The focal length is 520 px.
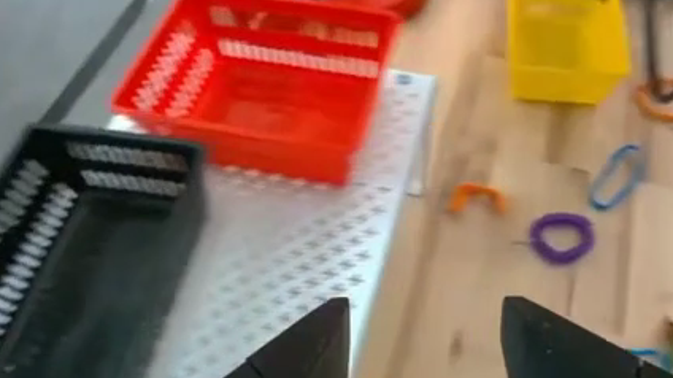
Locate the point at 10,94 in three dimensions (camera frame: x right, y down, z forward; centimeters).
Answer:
(-110.6, -31.8, 187.3)

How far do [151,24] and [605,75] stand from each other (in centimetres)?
184.8

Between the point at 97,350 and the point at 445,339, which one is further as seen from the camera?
the point at 445,339

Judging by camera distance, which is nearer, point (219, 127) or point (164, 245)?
point (164, 245)

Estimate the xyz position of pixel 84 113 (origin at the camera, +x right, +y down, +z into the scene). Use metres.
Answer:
(-0.822, -0.244, 1.786)

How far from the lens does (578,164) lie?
1.571ft

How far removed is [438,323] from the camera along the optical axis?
412 mm

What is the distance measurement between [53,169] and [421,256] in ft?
0.93

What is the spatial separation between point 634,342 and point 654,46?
0.34 m

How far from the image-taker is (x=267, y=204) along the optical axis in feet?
1.09

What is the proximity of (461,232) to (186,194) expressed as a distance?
10.31 inches

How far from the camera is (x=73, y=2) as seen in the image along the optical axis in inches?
83.06

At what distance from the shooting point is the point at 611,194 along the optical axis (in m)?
0.46

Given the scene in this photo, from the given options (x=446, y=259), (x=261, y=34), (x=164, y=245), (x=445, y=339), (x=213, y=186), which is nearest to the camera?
(x=164, y=245)

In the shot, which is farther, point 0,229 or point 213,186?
point 213,186

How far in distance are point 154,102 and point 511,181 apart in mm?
315

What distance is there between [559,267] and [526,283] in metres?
0.03

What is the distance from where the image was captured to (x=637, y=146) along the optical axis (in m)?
0.48

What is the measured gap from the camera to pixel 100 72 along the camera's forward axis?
6.175 ft

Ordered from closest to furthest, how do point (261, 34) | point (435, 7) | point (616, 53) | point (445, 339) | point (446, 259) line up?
point (261, 34), point (445, 339), point (446, 259), point (616, 53), point (435, 7)

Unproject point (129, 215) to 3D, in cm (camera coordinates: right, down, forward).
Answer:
(-13.1, 1.7, 33.9)

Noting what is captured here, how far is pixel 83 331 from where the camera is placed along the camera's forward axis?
0.30 m

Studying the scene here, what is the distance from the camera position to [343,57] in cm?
36.1
